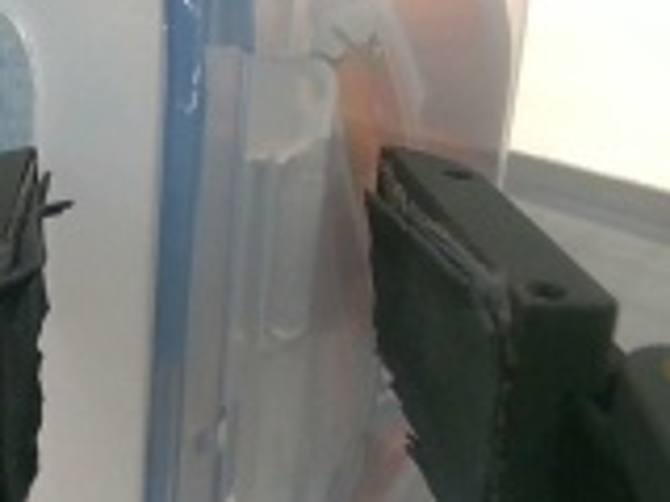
Q1. Checking: how far is pixel (127, 115) from my camera right now? A rough figure will do.
A1. 93 millimeters.

Q2. Depth estimate for pixel (345, 236), please. A rough figure will do.
A2. 103 millimeters.

Q3. At what distance from the camera does pixel (332, 6) appear? A rough figure will do.
A3. 95 millimeters.

Q4. what is distance between pixel (345, 236) and pixel (425, 181)
A rough figure will do.
A4. 11 millimeters.

